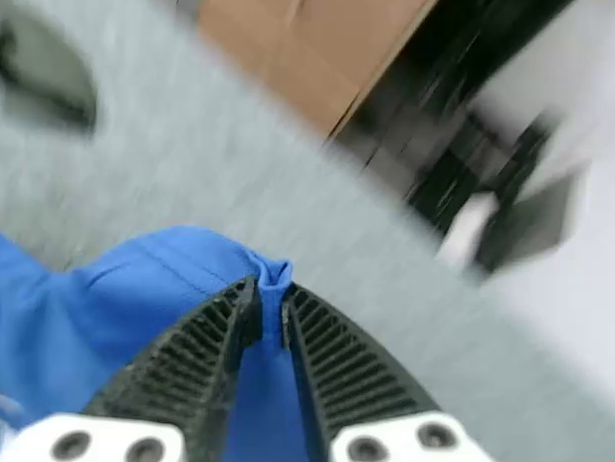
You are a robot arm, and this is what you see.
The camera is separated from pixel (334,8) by 97.5 cm.
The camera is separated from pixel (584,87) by 121.5 cm.
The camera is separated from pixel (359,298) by 41.2 cm.
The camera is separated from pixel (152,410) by 8.3 cm.
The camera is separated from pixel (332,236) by 42.8 cm.
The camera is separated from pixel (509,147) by 134.5 cm.
